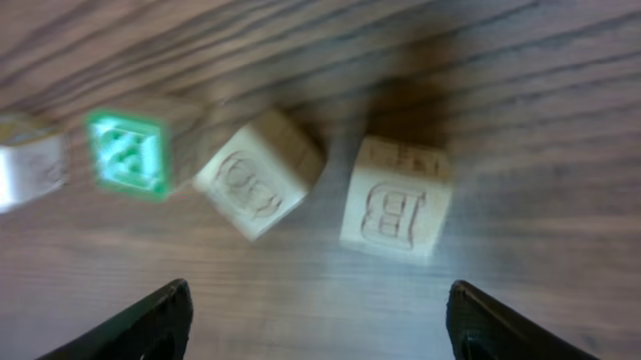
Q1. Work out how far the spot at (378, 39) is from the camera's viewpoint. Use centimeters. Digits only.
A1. 10.8

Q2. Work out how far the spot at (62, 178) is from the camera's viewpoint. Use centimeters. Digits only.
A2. 16.7

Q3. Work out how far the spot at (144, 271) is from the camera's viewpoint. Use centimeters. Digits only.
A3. 18.6

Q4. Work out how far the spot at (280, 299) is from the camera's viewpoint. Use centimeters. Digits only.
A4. 16.8

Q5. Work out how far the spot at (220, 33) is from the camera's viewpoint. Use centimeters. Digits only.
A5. 12.0

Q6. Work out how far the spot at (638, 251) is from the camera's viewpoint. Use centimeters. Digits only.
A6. 11.6

